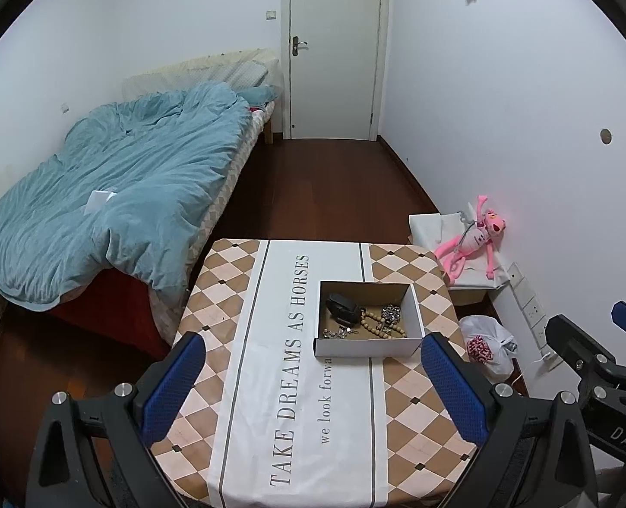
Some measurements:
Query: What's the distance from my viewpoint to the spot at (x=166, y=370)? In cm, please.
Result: approximately 7.7 centimeters
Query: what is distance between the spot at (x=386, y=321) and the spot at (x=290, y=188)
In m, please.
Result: approximately 1.403 meters
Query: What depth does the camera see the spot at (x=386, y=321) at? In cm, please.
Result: approximately 48.4 centimeters
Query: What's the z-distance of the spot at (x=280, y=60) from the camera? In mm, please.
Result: approximately 1865 millimeters
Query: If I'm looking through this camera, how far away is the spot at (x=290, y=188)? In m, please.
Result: approximately 1.735 meters
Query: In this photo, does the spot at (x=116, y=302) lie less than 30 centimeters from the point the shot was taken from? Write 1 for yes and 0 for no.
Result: 0
